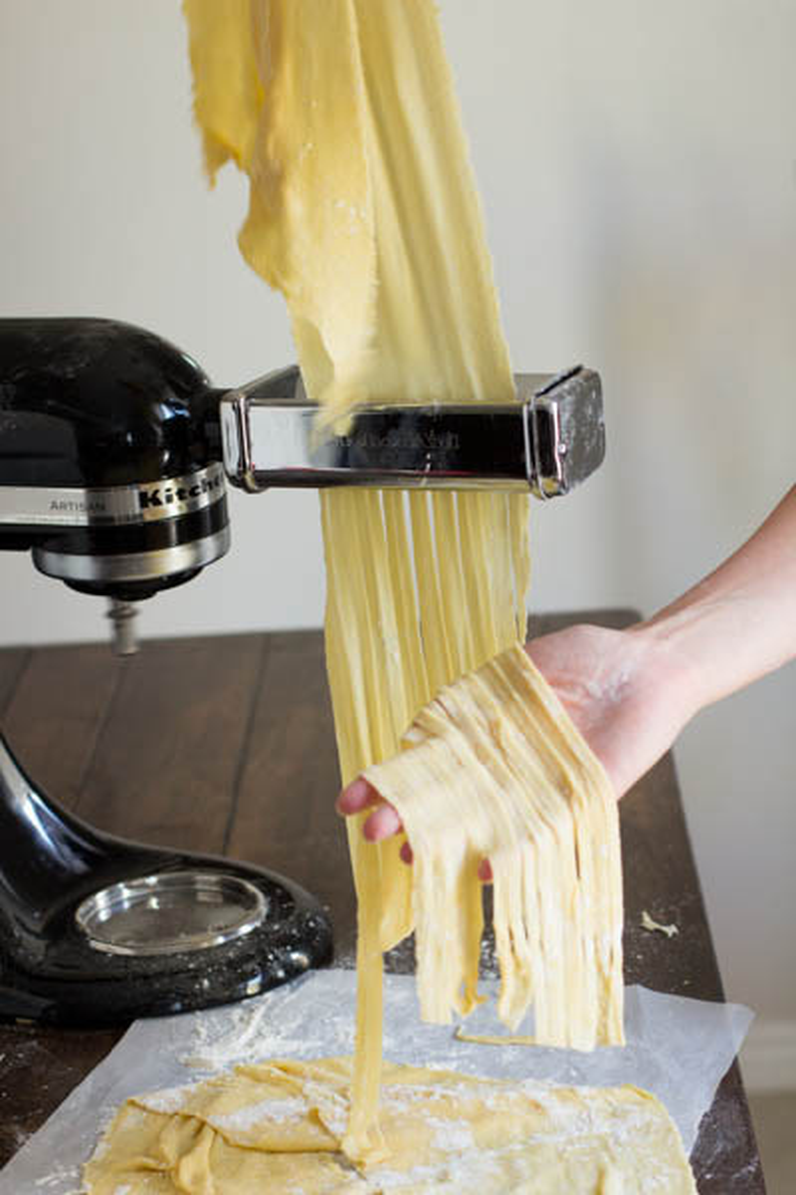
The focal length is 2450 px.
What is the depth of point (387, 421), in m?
1.381
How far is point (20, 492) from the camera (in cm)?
149.4
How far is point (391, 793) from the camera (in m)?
1.309
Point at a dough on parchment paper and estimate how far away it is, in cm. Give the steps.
Pixel: (414, 1126)
Opposite edges: (104, 1138), (677, 1138)
Apparent size = 677 - 104 = 573 px
True size ≈ 33.5 cm
Depth = focal length · true size / apparent size = 2450 · 33.5 / 573 = 143.2 cm
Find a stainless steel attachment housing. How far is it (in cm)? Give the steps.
Pixel: (416, 439)
Opposite edges: (225, 443), (603, 435)
Apparent size = √((603 - 225)² + (443 - 435)²) = 378 px
True size ≈ 21.3 cm
Depth = focal length · true size / apparent size = 2450 · 21.3 / 378 = 138.1 cm
